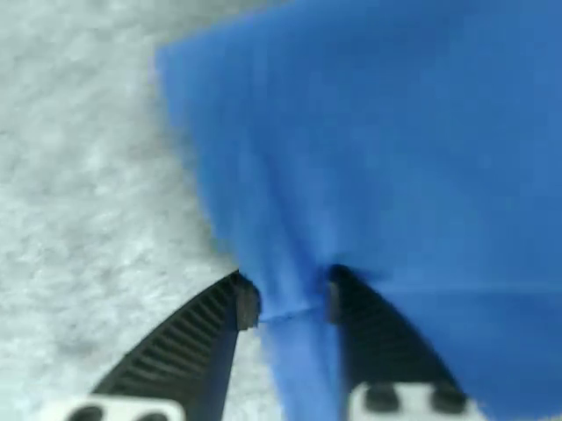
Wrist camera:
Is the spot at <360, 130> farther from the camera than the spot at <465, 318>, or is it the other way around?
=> The spot at <465, 318>.
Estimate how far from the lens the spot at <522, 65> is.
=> 3.9 in.
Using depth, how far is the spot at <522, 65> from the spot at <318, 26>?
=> 2.0 in.
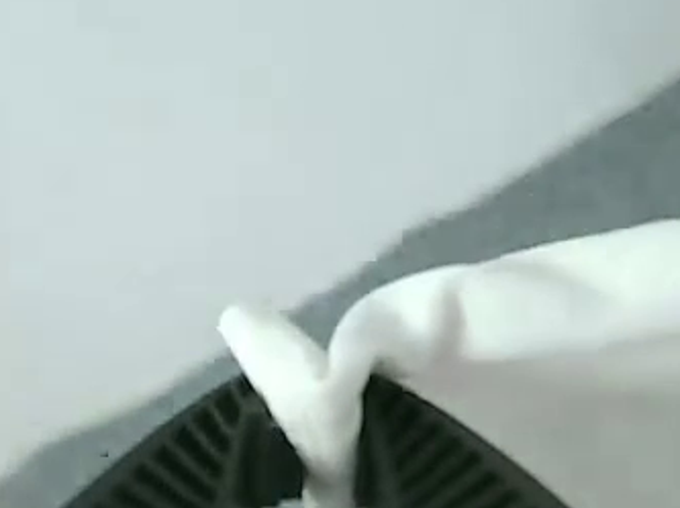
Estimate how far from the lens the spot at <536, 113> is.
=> 21.0 in.
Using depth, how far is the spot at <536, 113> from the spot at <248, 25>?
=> 7.0 in.
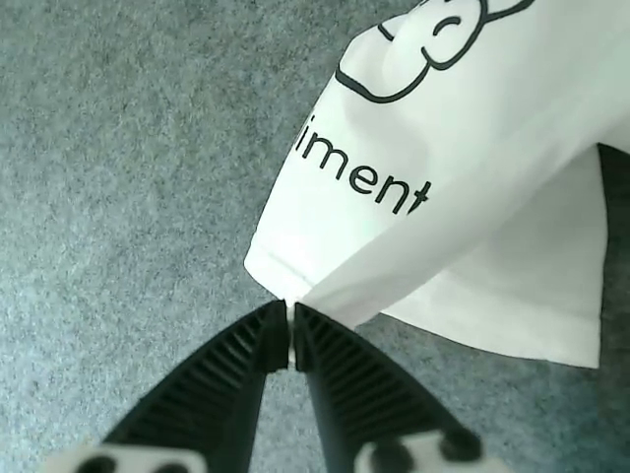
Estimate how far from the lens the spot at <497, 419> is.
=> 7.1 in.
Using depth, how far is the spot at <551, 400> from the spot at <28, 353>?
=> 13.1 in.
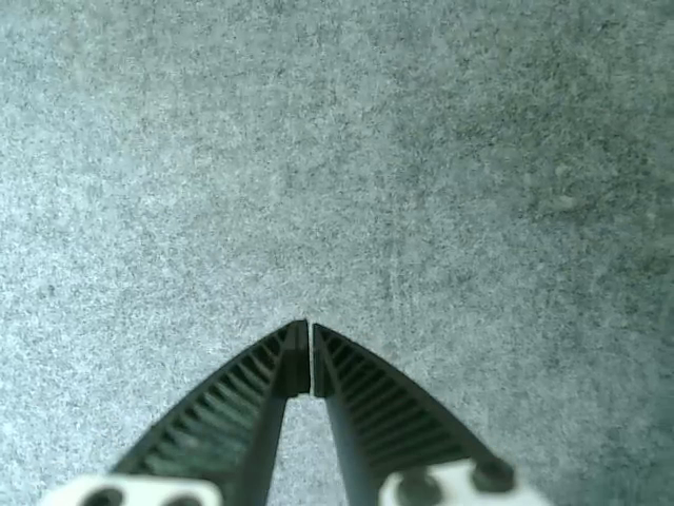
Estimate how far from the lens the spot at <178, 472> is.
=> 3.0 in.
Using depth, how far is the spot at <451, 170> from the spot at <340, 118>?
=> 2.7 in.
